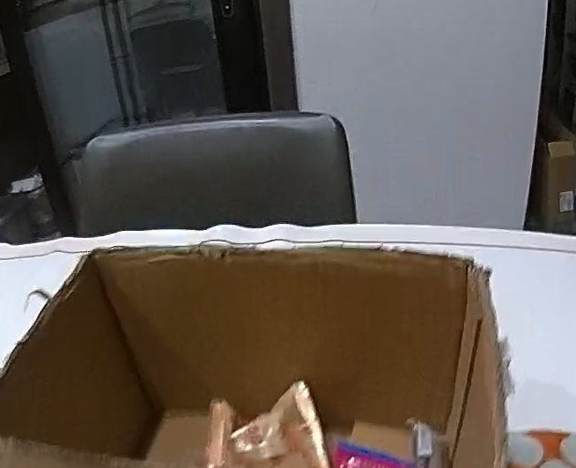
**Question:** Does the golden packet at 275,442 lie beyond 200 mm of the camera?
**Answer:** Yes

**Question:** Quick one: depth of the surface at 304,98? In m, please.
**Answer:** 1.340

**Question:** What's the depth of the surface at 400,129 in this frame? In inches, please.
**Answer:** 52.7

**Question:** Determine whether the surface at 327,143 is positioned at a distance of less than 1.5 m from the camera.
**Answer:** Yes

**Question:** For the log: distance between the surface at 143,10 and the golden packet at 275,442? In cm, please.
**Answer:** 135.5

